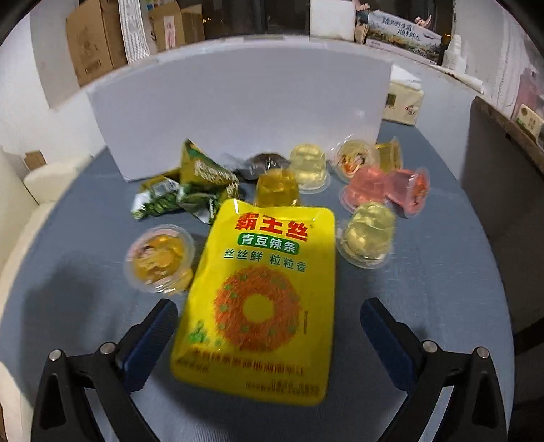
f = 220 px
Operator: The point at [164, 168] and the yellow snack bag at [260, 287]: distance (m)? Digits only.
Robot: 0.168
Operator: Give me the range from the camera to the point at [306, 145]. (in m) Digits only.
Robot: 0.189
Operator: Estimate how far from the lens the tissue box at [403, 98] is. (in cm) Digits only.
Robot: 27.5
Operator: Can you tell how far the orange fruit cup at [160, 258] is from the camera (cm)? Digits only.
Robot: 11.4
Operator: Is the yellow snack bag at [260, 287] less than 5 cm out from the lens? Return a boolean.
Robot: False
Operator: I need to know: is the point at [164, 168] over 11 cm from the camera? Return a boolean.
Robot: True
